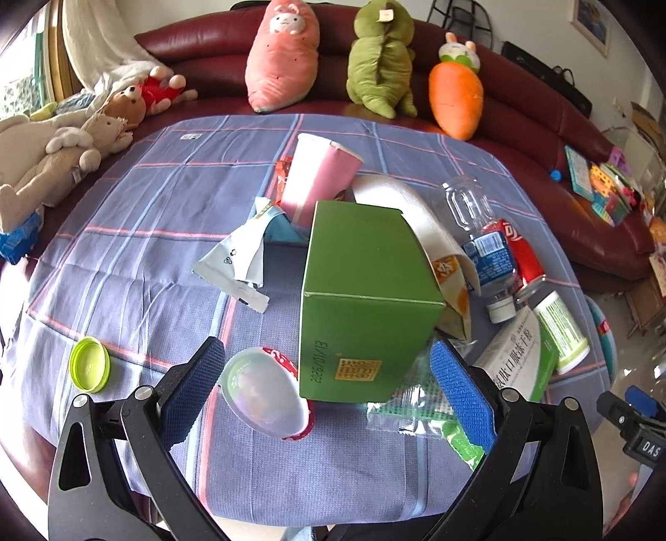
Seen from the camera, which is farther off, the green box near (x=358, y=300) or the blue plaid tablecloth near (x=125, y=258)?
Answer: blue plaid tablecloth
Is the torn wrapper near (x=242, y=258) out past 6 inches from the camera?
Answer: Yes
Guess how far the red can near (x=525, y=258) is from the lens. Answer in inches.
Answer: 8.8
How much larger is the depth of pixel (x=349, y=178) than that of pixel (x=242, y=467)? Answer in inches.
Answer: 4.2
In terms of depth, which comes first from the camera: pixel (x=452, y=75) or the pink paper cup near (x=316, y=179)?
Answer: pink paper cup near (x=316, y=179)
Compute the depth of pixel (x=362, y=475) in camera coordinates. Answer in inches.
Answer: 5.5
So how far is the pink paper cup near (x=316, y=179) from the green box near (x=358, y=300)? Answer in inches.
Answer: 6.4
